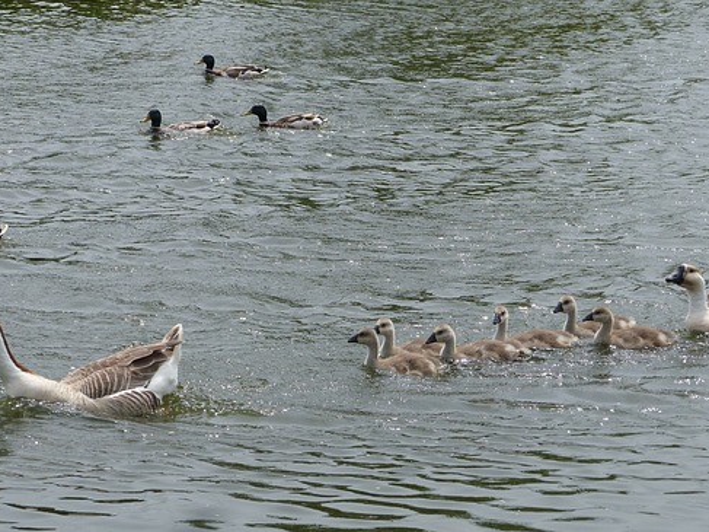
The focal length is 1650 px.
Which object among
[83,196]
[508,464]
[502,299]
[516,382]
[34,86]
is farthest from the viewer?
[34,86]

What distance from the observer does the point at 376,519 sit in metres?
12.3

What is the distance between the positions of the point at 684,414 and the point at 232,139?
45.5 feet

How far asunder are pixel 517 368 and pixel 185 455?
167 inches

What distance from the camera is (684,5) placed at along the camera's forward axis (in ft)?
129

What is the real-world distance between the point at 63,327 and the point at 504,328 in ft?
15.7

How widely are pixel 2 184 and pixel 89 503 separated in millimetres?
12368

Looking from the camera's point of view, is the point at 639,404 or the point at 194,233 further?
the point at 194,233

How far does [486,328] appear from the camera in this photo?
18300 millimetres

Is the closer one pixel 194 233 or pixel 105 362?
pixel 105 362

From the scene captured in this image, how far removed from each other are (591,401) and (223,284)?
5.52 meters

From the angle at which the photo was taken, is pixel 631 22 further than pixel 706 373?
Yes

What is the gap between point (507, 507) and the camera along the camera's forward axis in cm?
1265

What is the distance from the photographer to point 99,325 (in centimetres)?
1803

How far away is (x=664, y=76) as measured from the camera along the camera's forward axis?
31.5 meters

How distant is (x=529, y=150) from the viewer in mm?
26491

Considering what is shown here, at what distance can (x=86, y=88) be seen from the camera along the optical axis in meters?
29.9

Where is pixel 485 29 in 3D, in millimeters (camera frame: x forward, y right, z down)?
(36100, 2865, -5157)

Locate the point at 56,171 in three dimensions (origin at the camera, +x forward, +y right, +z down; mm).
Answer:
(24839, -4479, -1420)

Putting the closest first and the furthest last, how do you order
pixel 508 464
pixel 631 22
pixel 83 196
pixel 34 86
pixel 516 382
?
1. pixel 508 464
2. pixel 516 382
3. pixel 83 196
4. pixel 34 86
5. pixel 631 22

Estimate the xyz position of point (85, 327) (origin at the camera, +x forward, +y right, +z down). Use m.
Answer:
(17.98, -2.93, 0.66)

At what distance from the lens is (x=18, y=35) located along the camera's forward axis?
111 ft

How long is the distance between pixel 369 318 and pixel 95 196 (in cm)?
678
